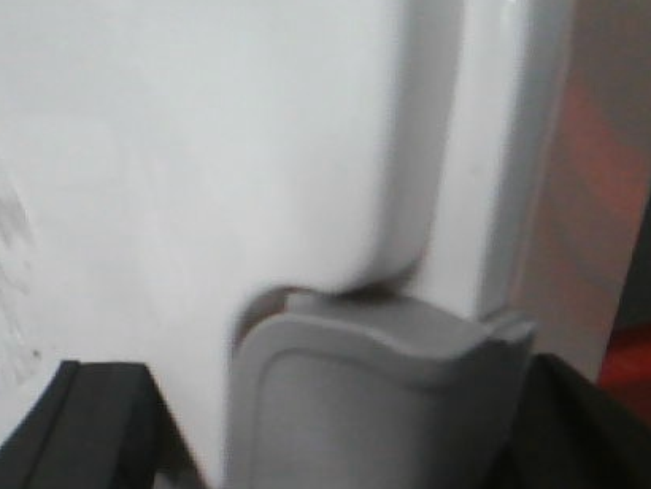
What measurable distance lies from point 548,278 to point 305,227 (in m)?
0.03

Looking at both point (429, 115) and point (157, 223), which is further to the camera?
point (157, 223)

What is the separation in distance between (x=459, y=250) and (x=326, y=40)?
0.090 feet

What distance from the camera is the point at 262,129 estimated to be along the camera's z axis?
0.08 metres

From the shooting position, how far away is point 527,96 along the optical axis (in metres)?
0.07

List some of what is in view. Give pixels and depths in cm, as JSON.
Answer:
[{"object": "grey latch", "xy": [361, 478], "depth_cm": 9.0}, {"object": "lid", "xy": [204, 50], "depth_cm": 7.8}]

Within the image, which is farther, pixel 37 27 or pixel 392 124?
pixel 37 27

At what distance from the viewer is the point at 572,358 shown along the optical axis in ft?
0.35

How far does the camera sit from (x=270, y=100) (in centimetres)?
7.4

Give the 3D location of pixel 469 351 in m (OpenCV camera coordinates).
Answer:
(0.014, 0.011, 0.080)

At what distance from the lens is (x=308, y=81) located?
0.230ft

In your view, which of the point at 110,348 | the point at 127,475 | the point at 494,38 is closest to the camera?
the point at 494,38

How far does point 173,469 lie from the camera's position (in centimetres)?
11.5

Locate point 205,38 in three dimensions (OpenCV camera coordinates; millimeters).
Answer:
(-12, -21, 77)

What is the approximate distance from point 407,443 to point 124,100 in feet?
0.17

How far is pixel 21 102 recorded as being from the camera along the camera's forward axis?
0.11 meters

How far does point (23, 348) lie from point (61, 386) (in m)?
0.08

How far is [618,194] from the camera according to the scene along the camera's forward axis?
0.10 metres
